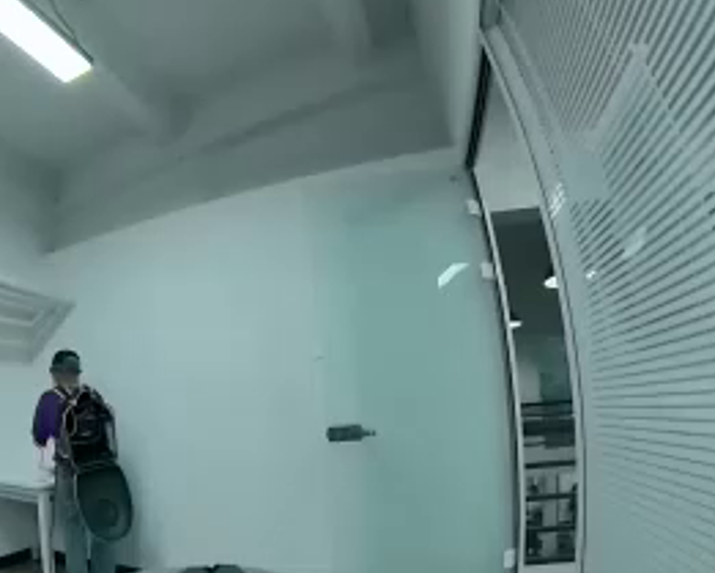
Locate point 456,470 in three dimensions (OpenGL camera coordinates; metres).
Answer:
(0.513, -0.858, -1.945)

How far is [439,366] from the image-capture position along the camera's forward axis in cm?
208.3

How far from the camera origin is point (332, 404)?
6.842 feet

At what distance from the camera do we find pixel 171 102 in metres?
2.754

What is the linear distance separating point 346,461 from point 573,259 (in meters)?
1.413

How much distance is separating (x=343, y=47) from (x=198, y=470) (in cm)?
278.4

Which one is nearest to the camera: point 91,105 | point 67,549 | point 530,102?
point 530,102

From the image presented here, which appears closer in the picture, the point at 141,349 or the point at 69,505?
the point at 69,505

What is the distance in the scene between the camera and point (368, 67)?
8.818 ft

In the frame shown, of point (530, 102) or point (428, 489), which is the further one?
point (428, 489)

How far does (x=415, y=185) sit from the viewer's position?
7.679 feet

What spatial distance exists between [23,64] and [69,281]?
5.086 feet

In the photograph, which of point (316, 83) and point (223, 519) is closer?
point (223, 519)

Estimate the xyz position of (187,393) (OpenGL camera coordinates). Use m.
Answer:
(-0.965, -0.613, -2.197)

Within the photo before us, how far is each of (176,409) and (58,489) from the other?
33.17 inches

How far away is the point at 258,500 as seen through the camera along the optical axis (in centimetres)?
199.5

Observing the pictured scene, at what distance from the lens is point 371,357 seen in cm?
212.6

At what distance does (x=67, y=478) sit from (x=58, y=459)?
0.395ft

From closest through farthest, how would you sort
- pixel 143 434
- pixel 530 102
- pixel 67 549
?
pixel 530 102, pixel 67 549, pixel 143 434

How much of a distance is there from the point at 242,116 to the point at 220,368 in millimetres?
1710

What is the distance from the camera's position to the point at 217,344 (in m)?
2.254

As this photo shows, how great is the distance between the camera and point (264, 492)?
2.005 metres

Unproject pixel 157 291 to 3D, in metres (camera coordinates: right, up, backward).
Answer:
(-1.236, -0.005, -2.399)
